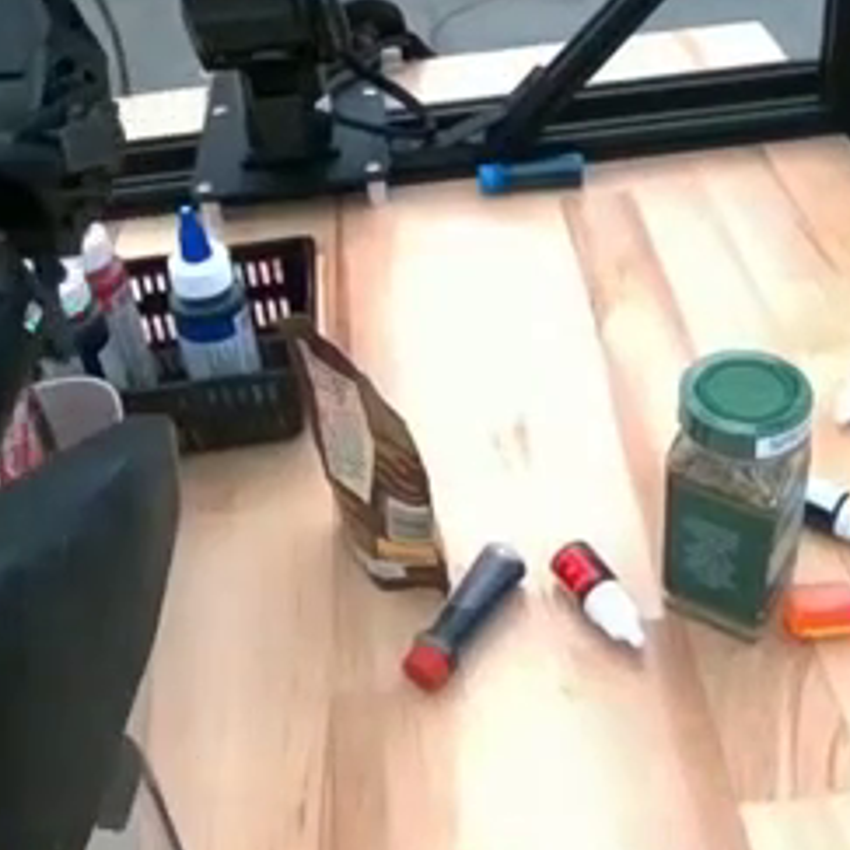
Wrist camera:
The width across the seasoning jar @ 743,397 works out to 46 millimetres.
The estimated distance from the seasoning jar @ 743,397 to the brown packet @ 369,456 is 143 millimetres.
